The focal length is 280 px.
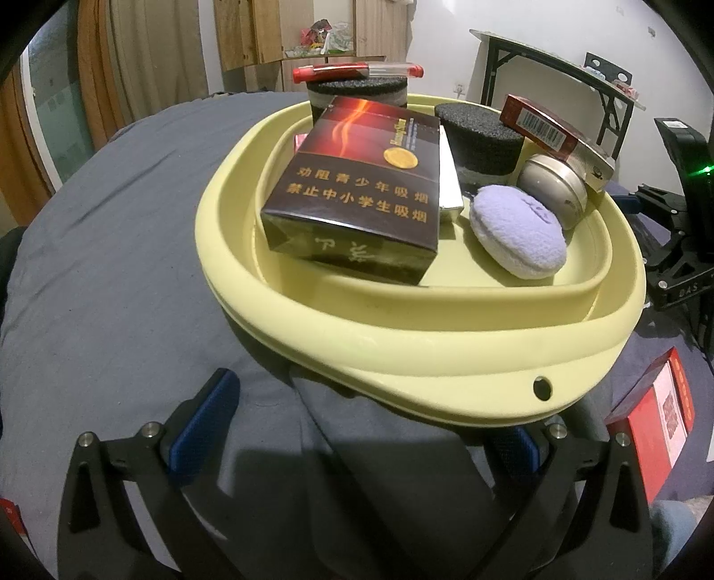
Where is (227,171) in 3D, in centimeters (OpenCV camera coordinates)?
(-6.1, -5.9, 11.4)

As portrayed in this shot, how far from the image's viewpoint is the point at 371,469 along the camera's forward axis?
0.238 feet

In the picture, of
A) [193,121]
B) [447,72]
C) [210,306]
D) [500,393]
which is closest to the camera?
[500,393]

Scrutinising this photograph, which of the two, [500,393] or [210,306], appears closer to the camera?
[500,393]

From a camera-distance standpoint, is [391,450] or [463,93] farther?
[463,93]

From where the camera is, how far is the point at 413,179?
90 mm

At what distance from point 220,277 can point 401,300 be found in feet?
0.198

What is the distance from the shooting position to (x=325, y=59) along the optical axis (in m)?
1.235

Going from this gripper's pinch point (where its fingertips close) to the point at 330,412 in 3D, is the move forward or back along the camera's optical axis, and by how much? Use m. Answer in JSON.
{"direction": "back", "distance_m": 0.048}

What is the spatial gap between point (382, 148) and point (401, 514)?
0.132m

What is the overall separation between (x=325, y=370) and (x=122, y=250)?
179 mm

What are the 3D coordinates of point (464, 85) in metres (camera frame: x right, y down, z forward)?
(0.797, -1.468, 1.401)

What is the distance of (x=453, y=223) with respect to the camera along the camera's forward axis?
0.147 meters

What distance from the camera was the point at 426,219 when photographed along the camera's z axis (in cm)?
8.3

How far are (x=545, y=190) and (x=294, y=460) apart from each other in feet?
0.652

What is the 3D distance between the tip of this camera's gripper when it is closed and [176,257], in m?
0.118

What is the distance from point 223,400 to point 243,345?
27 millimetres

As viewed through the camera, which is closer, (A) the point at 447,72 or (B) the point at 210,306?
(B) the point at 210,306

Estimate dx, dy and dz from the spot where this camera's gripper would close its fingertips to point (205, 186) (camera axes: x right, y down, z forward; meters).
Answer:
(-0.115, -0.117, 0.049)

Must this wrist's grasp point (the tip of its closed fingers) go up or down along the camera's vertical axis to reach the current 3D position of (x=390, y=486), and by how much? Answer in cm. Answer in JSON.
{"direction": "down", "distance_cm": 2.7}

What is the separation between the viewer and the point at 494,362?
0.066 metres

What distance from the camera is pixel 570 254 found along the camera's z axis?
0.139 metres

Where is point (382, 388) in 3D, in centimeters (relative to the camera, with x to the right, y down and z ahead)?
(0.8, 2.4, 6.6)

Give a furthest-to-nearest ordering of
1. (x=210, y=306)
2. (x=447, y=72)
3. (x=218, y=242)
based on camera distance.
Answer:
1. (x=447, y=72)
2. (x=210, y=306)
3. (x=218, y=242)

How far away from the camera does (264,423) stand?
0.091 m

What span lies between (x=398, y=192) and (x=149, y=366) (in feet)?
0.429

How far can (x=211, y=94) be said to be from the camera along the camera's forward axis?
134.8cm
